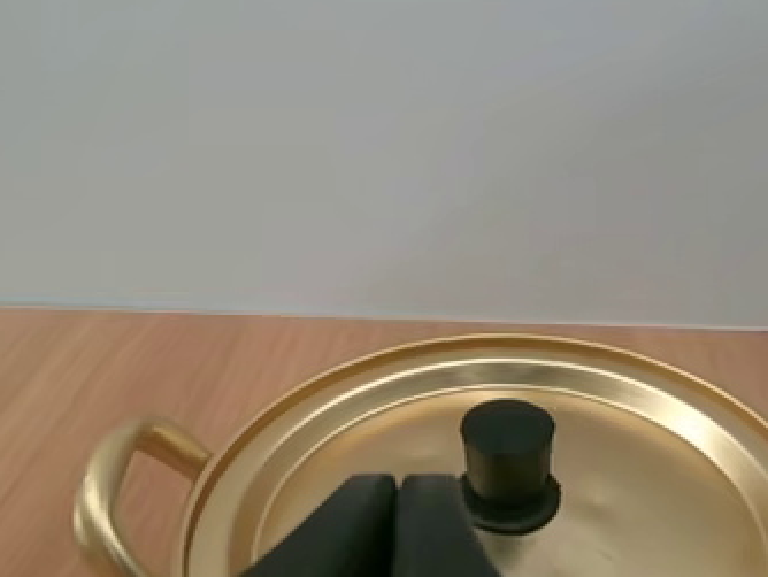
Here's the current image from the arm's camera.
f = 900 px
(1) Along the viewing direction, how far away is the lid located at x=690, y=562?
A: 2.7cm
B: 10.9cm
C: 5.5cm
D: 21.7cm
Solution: D: 21.7cm
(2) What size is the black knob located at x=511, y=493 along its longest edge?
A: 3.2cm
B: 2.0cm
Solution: A: 3.2cm
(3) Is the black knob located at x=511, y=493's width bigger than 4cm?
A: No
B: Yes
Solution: A: No
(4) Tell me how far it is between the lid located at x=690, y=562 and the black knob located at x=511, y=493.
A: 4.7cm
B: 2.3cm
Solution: A: 4.7cm
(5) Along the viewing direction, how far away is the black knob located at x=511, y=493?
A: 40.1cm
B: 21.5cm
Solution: B: 21.5cm
